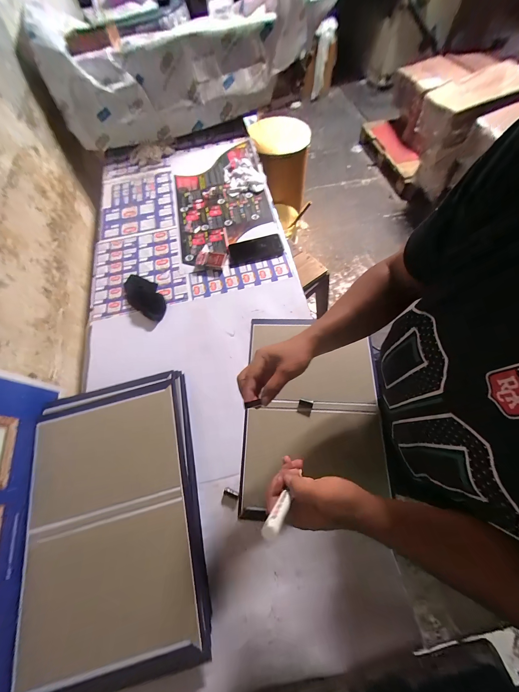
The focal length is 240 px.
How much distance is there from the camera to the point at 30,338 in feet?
1.815

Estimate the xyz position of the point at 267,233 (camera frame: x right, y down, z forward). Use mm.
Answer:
(23, -348, 730)

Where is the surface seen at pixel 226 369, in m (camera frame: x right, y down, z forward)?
(-0.083, 0.060, 0.597)

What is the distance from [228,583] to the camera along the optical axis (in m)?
0.418

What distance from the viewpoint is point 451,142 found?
135.9 centimetres

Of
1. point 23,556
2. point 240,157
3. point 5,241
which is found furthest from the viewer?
point 240,157

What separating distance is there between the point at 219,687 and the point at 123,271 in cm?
90.6

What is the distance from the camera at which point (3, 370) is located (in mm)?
471

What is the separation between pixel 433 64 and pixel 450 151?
0.980m

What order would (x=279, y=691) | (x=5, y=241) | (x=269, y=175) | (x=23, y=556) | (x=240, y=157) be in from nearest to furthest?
(x=279, y=691) → (x=23, y=556) → (x=5, y=241) → (x=240, y=157) → (x=269, y=175)

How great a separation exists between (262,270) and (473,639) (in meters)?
0.809

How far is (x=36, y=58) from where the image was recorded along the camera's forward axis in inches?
30.85

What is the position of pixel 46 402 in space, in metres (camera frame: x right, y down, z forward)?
(-0.484, 0.128, 0.538)

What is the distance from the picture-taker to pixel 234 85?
88.3 centimetres

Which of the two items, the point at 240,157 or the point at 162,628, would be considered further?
the point at 240,157

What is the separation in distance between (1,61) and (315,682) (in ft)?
5.352

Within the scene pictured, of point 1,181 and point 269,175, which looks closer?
point 1,181

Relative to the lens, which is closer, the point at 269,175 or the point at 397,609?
the point at 397,609

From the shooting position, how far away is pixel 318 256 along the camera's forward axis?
1.678 m

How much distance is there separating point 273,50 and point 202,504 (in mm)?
1417

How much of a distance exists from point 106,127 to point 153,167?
362 millimetres

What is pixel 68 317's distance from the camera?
2.261ft

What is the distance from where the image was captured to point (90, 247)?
34.67 inches
